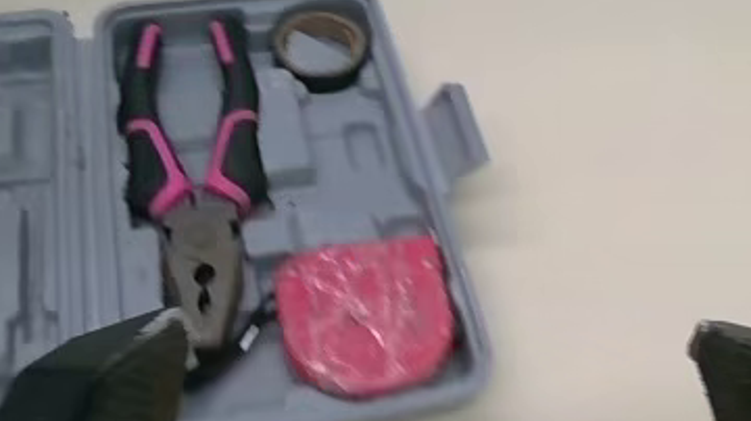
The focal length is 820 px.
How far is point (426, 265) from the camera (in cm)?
27.9
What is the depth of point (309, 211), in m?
0.301
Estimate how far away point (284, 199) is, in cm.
30.6
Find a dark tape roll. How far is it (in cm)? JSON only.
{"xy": [311, 21], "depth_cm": 35.0}
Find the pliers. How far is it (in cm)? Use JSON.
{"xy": [201, 219], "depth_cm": 29.0}
